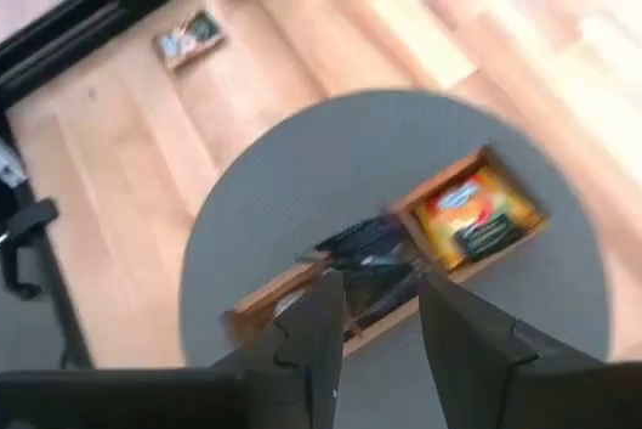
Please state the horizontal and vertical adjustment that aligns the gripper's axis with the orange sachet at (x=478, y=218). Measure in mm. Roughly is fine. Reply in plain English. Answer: The alignment correction needed for the orange sachet at (x=478, y=218) in the tool frame is 84 millimetres to the right and 42 millimetres down.
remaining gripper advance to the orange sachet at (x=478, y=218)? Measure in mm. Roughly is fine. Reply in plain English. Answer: Only counting the approach direction, the orange sachet at (x=478, y=218) is forward of the fingertip plane by 172 millimetres.
